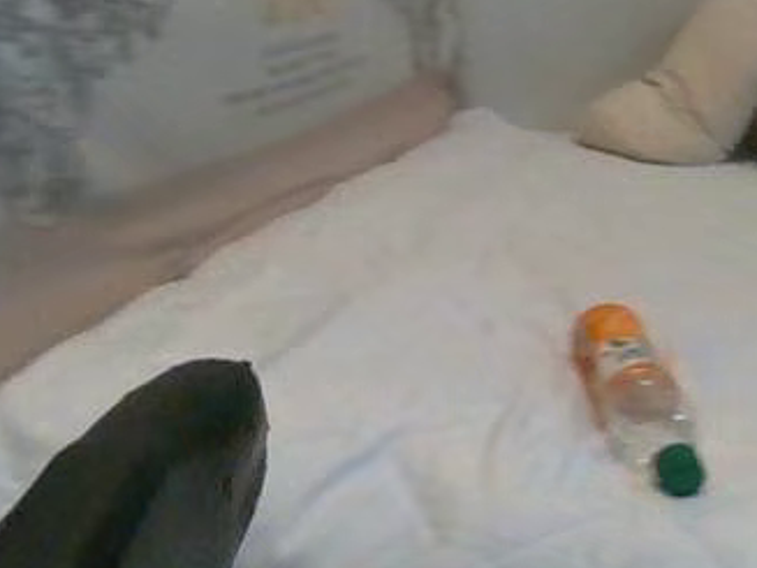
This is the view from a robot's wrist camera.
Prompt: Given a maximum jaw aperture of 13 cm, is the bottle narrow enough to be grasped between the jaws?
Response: Yep.

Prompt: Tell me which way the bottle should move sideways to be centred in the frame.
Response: Left.

